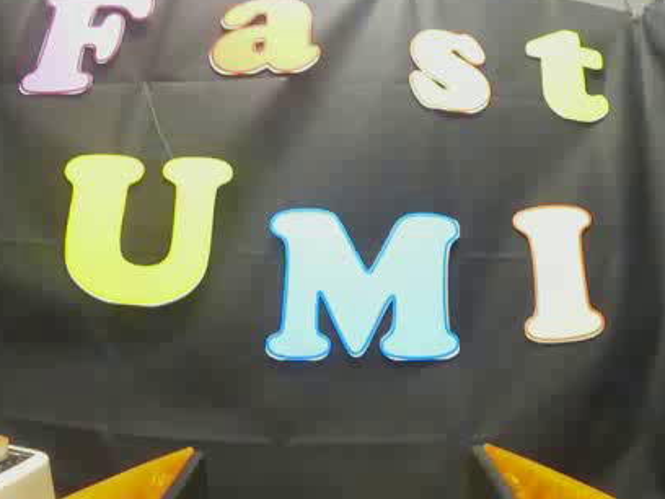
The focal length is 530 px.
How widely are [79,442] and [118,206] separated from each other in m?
0.489

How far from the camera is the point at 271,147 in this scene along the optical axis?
3.087 ft

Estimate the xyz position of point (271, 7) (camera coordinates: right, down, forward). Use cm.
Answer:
(-13.6, -60.7, 105.4)

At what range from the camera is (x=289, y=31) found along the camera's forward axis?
103.1cm

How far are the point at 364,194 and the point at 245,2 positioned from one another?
598 mm

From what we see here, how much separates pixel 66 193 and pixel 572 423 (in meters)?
1.027

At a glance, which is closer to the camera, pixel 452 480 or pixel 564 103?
pixel 452 480

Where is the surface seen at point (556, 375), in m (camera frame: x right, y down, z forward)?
(0.377, 0.246, 0.823)

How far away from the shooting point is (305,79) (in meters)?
0.988

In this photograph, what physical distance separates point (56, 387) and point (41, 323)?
0.436 feet

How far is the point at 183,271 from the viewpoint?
87.3 centimetres

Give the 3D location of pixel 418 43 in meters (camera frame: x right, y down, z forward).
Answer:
(0.176, -0.490, 1.021)

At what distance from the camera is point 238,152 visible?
938 millimetres

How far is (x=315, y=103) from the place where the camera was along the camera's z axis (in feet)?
3.181

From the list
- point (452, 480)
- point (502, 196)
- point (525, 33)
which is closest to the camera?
point (452, 480)

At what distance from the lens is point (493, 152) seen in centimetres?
94.7

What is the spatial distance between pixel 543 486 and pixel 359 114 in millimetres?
917

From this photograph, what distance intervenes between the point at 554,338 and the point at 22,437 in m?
0.971

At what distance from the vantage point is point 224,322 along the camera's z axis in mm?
854

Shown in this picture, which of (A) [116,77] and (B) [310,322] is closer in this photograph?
(B) [310,322]

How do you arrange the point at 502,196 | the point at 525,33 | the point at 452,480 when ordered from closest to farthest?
the point at 452,480
the point at 502,196
the point at 525,33

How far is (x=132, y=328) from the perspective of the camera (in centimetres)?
85.1

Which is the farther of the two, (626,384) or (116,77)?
(116,77)
